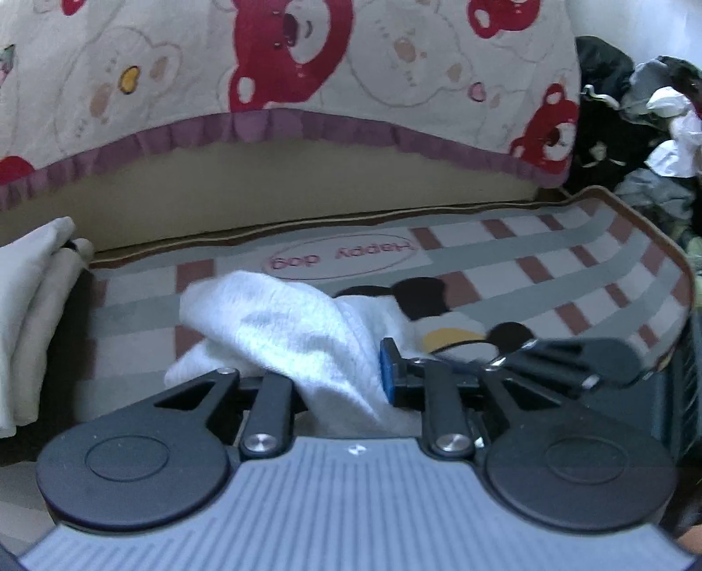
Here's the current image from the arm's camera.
Input: Estimate the camera's range to the bear-print quilt at pixel [285, 66]. Use metres. Digits only.
Output: 0.395
Input: Could you check if the white fleecy garment at pixel [272, 325] is closer to the camera than 0.051m?
Output: no
Input: For this photo, is the checked mat at pixel [549, 272] or the surface at [152, 322] closer to the camera?
Output: surface at [152, 322]
Input: Where along the depth axis is the surface at [349, 279], counting from the camera? Use metres. Digits only.
Output: 0.503
